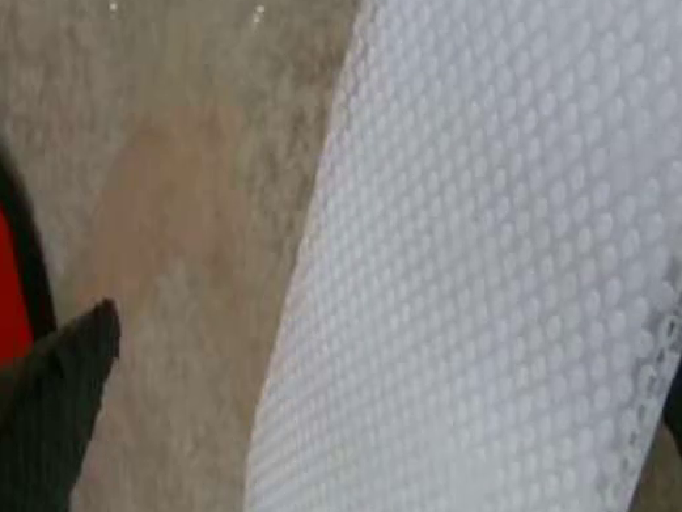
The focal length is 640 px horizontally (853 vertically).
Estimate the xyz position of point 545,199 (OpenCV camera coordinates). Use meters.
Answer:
(0.041, -0.008, 0.128)

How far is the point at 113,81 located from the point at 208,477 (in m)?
0.121

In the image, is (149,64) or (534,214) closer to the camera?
(534,214)

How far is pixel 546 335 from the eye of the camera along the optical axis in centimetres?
12.9

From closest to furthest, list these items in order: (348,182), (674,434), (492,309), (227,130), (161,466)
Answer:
1. (674,434)
2. (492,309)
3. (348,182)
4. (227,130)
5. (161,466)

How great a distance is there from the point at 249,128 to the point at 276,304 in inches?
1.63

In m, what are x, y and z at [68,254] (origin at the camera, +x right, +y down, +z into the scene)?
(-0.125, 0.000, 0.291)

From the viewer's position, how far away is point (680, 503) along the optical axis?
12.2 centimetres

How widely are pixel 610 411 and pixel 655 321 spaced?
16 millimetres

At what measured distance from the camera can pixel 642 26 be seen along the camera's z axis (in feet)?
0.376

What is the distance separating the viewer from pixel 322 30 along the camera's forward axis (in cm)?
17.5

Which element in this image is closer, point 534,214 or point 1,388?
point 1,388

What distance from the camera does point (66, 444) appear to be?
0.335 feet

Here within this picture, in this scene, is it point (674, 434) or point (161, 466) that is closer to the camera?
point (674, 434)

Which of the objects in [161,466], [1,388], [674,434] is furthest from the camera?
[161,466]

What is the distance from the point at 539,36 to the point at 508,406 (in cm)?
5.7

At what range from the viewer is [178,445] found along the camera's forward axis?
0.244m

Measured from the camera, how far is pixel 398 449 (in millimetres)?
155

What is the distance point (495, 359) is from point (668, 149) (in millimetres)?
45

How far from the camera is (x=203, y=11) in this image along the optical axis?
20.9cm

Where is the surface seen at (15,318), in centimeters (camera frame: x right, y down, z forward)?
(-14.8, 2.2, 28.4)

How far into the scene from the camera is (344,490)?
0.554 ft

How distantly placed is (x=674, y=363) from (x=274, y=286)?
0.381 feet
